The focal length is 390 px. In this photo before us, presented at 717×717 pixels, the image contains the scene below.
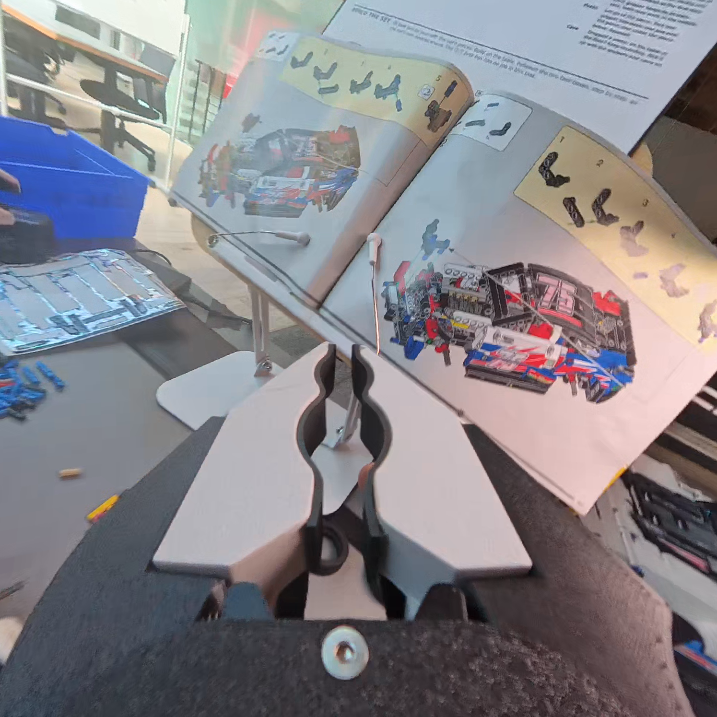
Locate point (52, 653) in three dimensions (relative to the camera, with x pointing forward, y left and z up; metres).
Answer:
(0.049, 0.042, -0.040)

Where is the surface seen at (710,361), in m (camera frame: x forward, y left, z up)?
(0.272, -0.239, -0.004)

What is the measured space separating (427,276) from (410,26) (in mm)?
227

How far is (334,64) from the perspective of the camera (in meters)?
0.342

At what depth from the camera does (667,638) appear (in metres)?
0.260

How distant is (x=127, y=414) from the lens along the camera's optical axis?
356 mm

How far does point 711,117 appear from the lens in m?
2.855

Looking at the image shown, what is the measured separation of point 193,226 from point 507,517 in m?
0.403

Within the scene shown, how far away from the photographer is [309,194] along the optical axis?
321 mm

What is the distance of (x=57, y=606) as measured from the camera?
0.054m

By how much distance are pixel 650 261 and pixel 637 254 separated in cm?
1.0

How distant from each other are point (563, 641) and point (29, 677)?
72mm

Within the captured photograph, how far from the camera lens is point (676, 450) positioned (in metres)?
0.293

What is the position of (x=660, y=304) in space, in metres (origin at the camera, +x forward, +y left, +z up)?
(0.265, -0.199, 0.034)

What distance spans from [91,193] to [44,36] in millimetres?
3110

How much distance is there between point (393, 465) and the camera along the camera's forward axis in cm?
8.2

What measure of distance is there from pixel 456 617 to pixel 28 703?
57 mm

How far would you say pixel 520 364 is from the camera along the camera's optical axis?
0.868ft
